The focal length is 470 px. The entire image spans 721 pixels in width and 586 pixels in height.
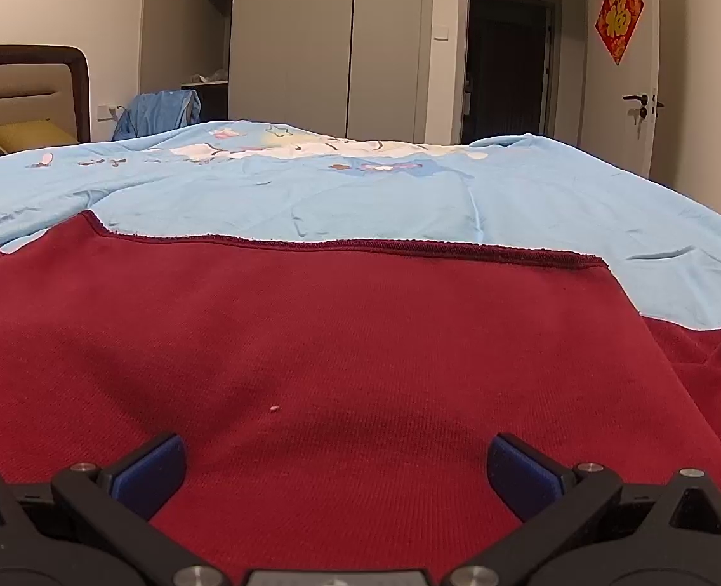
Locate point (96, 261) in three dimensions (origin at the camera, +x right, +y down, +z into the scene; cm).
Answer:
(-17.3, -2.3, 27.6)

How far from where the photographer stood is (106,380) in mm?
158

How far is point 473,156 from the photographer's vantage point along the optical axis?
1.216 metres

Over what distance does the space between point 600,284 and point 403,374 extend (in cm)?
15.0

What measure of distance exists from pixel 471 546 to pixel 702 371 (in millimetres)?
161

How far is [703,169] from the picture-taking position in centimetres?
181.0

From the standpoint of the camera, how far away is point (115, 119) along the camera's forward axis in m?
2.499

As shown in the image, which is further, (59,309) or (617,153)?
(617,153)

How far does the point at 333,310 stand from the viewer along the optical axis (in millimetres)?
224

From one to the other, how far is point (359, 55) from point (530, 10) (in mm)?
2143

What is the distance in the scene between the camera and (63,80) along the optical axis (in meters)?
1.781

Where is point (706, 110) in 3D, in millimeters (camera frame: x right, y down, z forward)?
(1718, -941, 1744)

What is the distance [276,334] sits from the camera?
0.200m

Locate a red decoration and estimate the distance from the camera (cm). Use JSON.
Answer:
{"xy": [619, 16], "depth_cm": 192.8}

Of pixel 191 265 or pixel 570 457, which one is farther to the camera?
pixel 191 265

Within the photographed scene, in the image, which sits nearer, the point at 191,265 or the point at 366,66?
the point at 191,265

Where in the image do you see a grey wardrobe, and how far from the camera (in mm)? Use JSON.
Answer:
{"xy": [307, 16], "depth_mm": 2635}

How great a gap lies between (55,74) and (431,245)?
231.0 centimetres

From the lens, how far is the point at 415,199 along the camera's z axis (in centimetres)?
53.8
